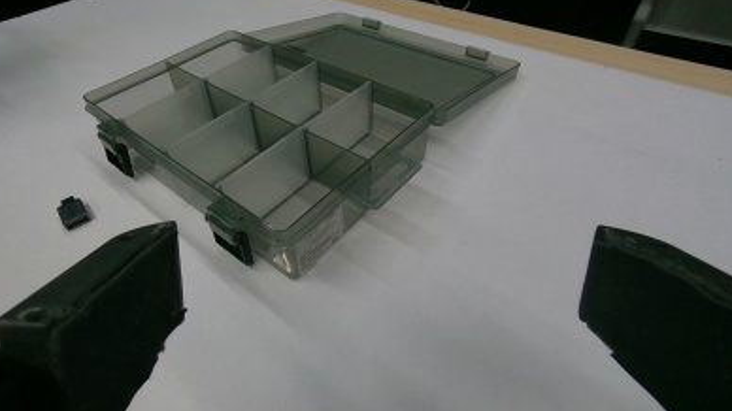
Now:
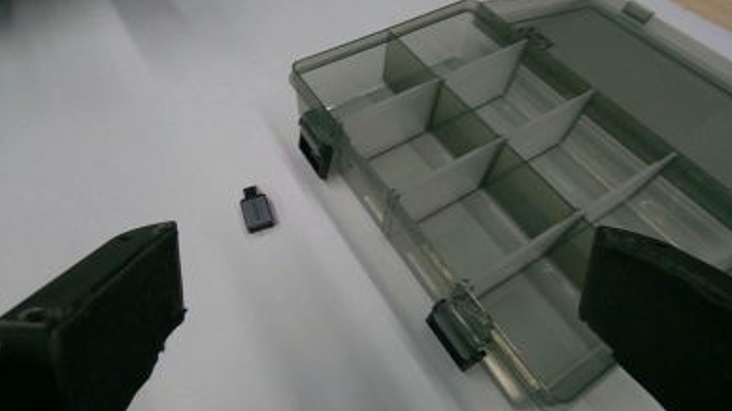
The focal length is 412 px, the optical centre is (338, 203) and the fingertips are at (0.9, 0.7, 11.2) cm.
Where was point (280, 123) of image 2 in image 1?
[94, 151]
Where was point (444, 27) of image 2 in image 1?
[216, 54]
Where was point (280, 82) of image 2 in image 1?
[87, 121]
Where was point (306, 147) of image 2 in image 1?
[111, 157]
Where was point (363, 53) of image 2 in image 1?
[150, 81]
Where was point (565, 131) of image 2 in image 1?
[318, 99]
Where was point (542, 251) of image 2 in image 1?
[300, 172]
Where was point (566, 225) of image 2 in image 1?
[295, 138]
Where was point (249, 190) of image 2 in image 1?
[67, 200]
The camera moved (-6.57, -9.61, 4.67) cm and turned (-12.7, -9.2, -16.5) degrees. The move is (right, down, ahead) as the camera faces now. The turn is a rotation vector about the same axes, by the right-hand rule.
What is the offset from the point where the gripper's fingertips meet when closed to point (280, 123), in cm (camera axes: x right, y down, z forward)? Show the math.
In image 1: (94, 151)
Lens distortion: small
Without the rotation = (94, 151) rotated by (12.7, 9.2, 16.5) degrees = (199, 4)
Parallax in y = 4 - 123 = -119 px
Pixels from centre = 4 - 203 = -199 px
Depth = (focal length × move down - pixels from centre × move ahead) / parallax = (412 × (-9.61) - (-199) × 4.67) / (-119) = (-3959.32 - (-929.33)) / (-119) = -3029.99 / (-119) = 25.5 cm
Right of the camera = (x - centre x) × depth / focal length = (280 - 338) × 25.5 / 412 = -3.6 cm
Down from the camera = (y - centre y) × depth / focal length = (123 - 203) × 25.5 / 412 = -5.0 cm
From the fingertips = (right, down, depth) - fingertips = (-3.6, -5.0, 25.5) - (0.9, 0.7, 11.2) = (-4.5, -5.7, 14.3) cm
Between the fingers? no
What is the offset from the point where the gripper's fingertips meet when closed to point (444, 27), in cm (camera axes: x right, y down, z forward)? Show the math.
In image 1: (216, 54)
Lens distortion: small
Without the rotation = (216, 54) rotated by (12.7, 9.2, 16.5) degrees = (339, -76)
Parallax in x = 339 - 444 = -105 px
Pixels from centre = 339 - 338 = 1 px
Depth = (focal length × move right - pixels from centre × move ahead) / parallax = (412 × (-6.57) - 1 × 4.67) / (-105) = (-2706.84 - 4.67) / (-105) = -2711.51 / (-105) = 25.8 cm
Right of the camera = (x - centre x) × depth / focal length = (444 - 338) × 25.8 / 412 = 6.6 cm
Down from the camera = (y - centre y) × depth / focal length = (27 - 203) × 25.8 / 412 = -11.0 cm
From the fingertips = (right, down, depth) - fingertips = (6.6, -11.0, 25.8) - (0.9, 0.7, 11.2) = (5.7, -11.7, 14.6) cm
Between the fingers? no
